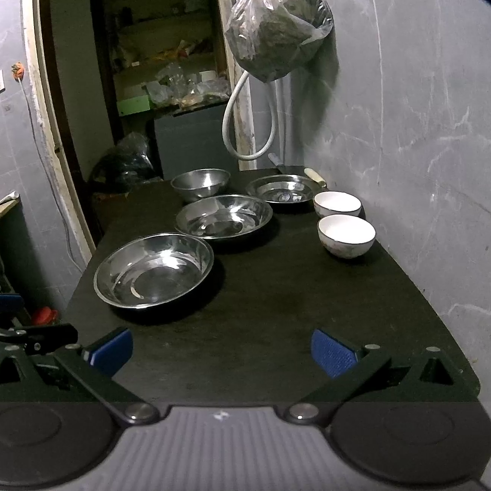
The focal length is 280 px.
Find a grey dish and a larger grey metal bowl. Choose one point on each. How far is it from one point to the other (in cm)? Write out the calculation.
Grey dish: pixel (223, 217), depth ≈ 51.6 cm
Larger grey metal bowl: pixel (154, 270), depth ≈ 38.6 cm
Gap across the image ≈ 13.4 cm
Depth gap = 51.6 - 38.6 = 13.0 cm
Straight-line distance = sqrt(gap across the image^2 + depth gap^2) = sqrt(13.4^2 + 13.0^2) = 18.7 cm
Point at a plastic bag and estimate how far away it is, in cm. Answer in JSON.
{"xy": [272, 36], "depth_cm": 41.5}
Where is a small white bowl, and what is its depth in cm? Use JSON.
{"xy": [347, 236], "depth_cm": 37.7}
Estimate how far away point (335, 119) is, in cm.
47.0
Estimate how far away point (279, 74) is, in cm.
55.3
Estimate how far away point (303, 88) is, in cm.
59.2
